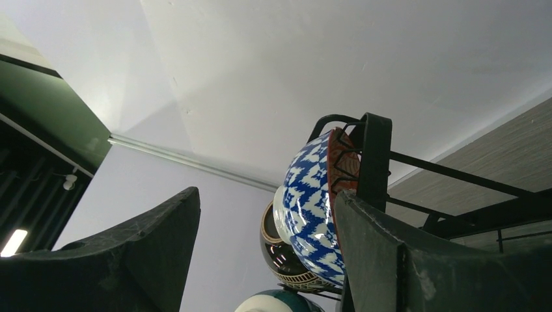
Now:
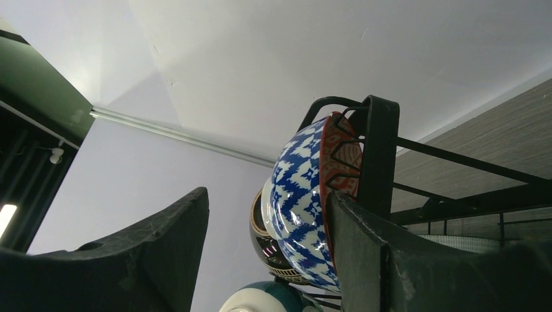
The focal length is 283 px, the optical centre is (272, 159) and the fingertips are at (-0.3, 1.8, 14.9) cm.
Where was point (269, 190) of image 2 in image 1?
[282, 193]
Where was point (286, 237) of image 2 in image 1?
[299, 232]
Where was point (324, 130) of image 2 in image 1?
[329, 142]
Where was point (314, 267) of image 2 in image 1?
[323, 258]
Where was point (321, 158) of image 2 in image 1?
[328, 162]
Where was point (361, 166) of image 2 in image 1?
[359, 173]
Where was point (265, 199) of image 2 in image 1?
[277, 204]
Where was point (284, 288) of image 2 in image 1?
[293, 295]
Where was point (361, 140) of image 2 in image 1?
[359, 152]
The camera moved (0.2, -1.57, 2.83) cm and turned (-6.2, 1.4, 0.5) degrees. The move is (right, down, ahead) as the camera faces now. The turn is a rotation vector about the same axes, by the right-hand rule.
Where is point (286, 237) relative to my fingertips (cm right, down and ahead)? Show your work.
Match in image 1: (299, 232)
Lens distortion: small
With the camera's turn undone = (299, 232) rotated by (6.2, -1.4, -0.5) degrees = (292, 200)
Disparity in y = 200 - 237 = -37 px
Pixels from centre = 200 - 159 = 41 px
Depth = (focal length * move down - pixels from centre * move ahead) / disparity = (283 * (-1.57) - 41 * 2.83) / (-37) = (-444.31 - 116.03) / (-37) = -560.34 / (-37) = 15.1 cm
Right of the camera = (x - centre x) * depth / focal length = (286 - 272) * 15.1 / 283 = 0.7 cm
Down from the camera = (y - centre y) * depth / focal length = (237 - 159) * 15.1 / 283 = 4.2 cm
From the fingertips = (right, down, depth) - fingertips = (0.7, 4.2, 15.1) - (-0.3, 1.8, 14.9) = (1.0, 2.4, 0.2) cm
Between the fingers? maybe
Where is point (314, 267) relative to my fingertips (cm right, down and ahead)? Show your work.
Match in image 1: (323, 258)
Lens distortion: small
With the camera's turn undone = (323, 258) rotated by (6.2, -1.4, -0.5) degrees = (315, 224)
Disparity in y = 224 - 267 = -43 px
Pixels from centre = 224 - 159 = 65 px
Depth = (focal length * move down - pixels from centre * move ahead) / disparity = (283 * (-1.57) - 65 * 2.83) / (-43) = (-444.31 - 183.95) / (-43) = -628.26 / (-43) = 14.6 cm
Right of the camera = (x - centre x) * depth / focal length = (314 - 272) * 14.6 / 283 = 2.2 cm
Down from the camera = (y - centre y) * depth / focal length = (267 - 159) * 14.6 / 283 = 5.6 cm
From the fingertips = (right, down, depth) - fingertips = (2.2, 5.6, 14.6) - (-0.3, 1.8, 14.9) = (2.5, 3.8, -0.3) cm
Between the fingers? no
